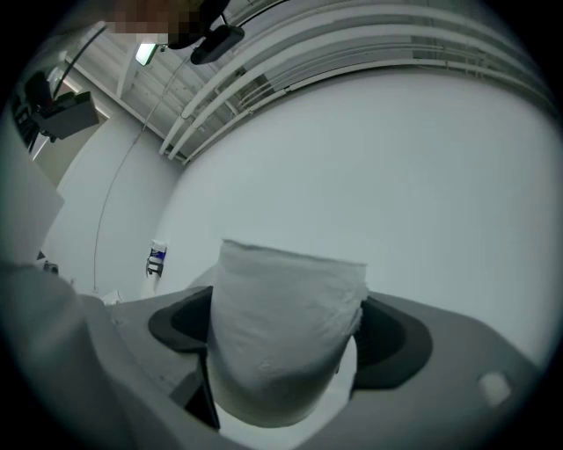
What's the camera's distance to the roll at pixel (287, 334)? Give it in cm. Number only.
6.9
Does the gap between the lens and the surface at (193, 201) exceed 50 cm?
Yes.
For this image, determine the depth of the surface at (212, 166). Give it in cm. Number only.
100.9
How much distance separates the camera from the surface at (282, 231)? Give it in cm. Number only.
37.2
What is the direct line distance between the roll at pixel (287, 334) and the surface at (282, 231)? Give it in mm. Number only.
306
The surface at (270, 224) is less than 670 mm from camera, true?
Yes.
